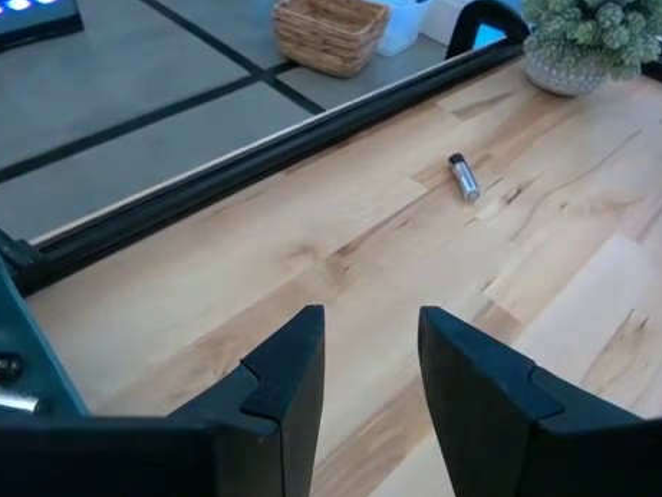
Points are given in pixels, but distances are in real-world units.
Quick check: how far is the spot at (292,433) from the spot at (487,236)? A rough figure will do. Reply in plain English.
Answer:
The direct distance between the spot at (292,433) and the spot at (487,236) works out to 330 millimeters.
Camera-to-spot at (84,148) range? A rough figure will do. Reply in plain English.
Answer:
The distance between the lens and the spot at (84,148) is 1674 millimeters.
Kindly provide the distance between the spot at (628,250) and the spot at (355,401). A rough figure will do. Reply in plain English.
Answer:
distance from the spot at (628,250) to the spot at (355,401) is roughly 265 millimeters
